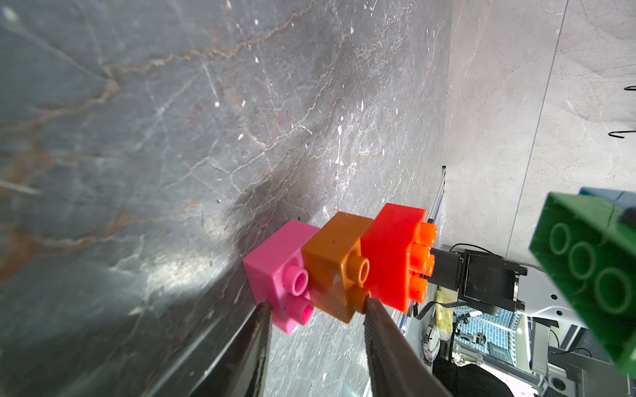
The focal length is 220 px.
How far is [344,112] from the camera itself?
0.454 ft

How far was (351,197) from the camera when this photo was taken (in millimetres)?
161

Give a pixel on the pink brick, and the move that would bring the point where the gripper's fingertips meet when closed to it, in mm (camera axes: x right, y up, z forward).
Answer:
(271, 264), offset (-17, 25, -14)

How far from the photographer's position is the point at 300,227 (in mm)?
99

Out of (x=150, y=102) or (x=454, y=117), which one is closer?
(x=150, y=102)

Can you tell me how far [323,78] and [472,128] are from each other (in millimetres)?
604

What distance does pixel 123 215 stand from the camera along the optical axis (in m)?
0.056

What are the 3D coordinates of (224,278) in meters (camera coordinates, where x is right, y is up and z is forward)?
(-0.034, -0.031, 0.083)

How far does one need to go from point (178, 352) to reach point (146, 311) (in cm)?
2.0

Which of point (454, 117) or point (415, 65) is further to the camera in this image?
point (454, 117)

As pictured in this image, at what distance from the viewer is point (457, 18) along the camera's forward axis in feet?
1.555

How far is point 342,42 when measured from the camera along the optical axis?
5.02 inches

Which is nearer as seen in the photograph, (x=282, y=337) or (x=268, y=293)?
(x=268, y=293)

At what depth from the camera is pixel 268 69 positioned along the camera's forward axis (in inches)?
3.44

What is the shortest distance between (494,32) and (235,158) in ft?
2.062

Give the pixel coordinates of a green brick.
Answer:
(584, 258)

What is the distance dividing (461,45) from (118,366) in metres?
0.673

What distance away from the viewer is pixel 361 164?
0.555 feet

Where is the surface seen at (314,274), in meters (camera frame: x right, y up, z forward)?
(-0.001, -0.030, 0.085)

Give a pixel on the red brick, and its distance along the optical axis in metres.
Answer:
(389,248), 0.082 metres
